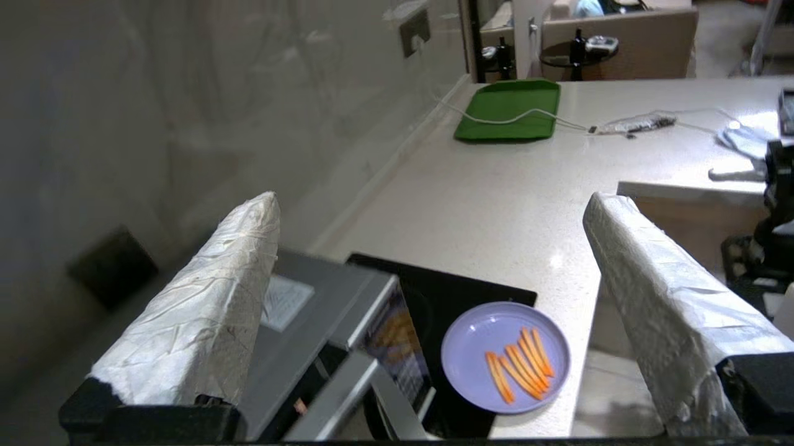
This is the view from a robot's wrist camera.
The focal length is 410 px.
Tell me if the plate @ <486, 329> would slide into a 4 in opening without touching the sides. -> no
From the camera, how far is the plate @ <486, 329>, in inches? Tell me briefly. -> The z-distance from the camera to the plate @ <486, 329> is 27.5 in.
